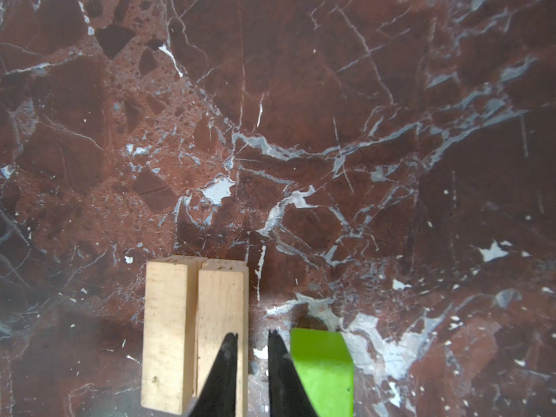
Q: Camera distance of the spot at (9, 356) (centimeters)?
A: 15.5
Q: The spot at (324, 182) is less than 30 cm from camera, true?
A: Yes
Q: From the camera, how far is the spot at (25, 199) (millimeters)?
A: 158
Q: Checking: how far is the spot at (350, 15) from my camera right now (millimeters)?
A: 149
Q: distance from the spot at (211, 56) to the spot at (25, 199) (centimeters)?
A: 17.4
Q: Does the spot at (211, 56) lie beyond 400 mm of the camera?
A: No
